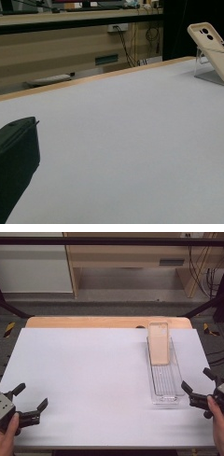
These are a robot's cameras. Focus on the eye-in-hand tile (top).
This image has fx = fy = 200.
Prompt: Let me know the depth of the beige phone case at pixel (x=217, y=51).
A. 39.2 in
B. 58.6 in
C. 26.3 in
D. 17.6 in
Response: D

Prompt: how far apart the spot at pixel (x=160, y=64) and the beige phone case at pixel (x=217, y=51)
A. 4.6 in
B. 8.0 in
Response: B

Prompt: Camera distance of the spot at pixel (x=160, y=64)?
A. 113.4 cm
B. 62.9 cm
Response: B

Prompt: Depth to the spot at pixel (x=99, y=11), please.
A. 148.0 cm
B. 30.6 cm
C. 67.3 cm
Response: A

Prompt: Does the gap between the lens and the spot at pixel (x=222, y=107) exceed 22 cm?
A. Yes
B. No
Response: A

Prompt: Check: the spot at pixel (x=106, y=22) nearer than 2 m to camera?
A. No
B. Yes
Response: B

